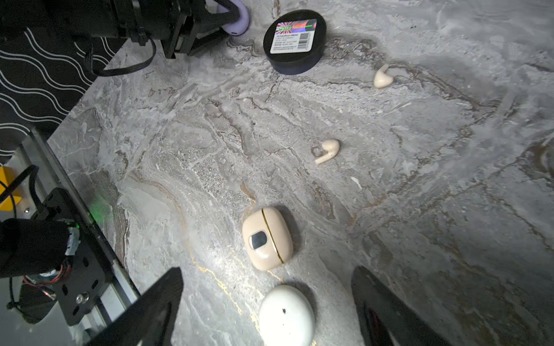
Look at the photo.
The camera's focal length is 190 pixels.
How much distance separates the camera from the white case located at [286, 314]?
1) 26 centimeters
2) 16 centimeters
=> 2)
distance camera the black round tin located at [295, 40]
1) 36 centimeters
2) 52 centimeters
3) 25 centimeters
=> 3)
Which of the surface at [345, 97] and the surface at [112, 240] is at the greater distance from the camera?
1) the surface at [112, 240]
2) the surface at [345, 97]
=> 1)
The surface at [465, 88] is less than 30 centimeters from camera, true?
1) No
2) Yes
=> 2)
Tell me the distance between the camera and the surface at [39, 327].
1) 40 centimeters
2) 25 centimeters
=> 2)
